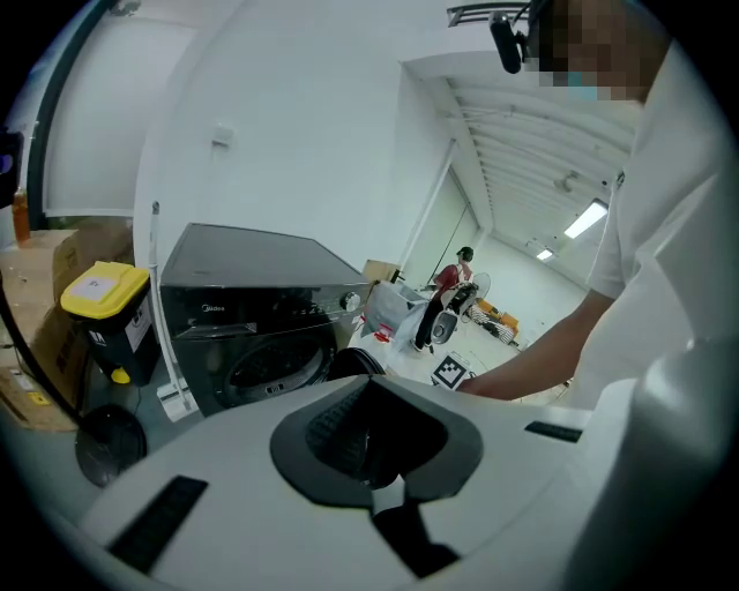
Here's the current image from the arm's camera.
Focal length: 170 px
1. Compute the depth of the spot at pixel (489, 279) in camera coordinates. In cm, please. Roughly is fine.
about 316 centimetres
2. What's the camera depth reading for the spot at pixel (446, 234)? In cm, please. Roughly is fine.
about 297 centimetres
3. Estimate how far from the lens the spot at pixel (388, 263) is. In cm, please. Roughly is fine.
about 194 centimetres
